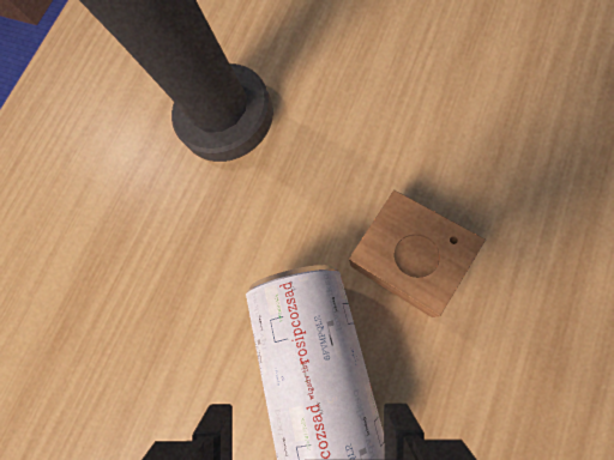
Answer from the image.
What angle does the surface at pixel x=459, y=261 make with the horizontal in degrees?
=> 0
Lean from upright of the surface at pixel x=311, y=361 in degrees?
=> 80
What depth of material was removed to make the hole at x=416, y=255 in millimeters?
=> 4
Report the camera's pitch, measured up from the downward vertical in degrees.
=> 18
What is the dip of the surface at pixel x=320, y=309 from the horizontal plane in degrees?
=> 32
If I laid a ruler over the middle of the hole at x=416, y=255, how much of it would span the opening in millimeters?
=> 30
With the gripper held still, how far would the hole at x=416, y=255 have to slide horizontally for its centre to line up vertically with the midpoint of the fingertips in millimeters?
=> 103
